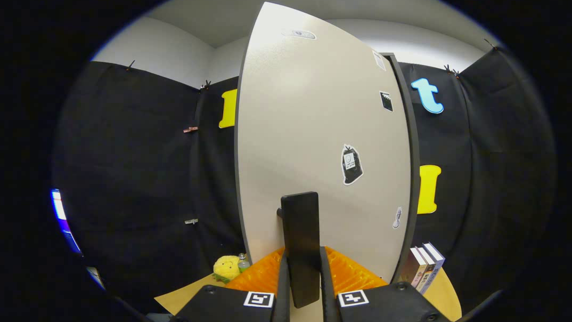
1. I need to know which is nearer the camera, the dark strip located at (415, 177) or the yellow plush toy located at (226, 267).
The dark strip.
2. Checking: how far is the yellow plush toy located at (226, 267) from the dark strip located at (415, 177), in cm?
71.0 cm.
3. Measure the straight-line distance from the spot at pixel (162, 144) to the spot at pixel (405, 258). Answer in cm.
119.8 cm.
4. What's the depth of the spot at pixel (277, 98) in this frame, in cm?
14.8 cm.
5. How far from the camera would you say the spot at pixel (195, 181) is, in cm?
98.2 cm.
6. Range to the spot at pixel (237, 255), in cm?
94.6 cm.
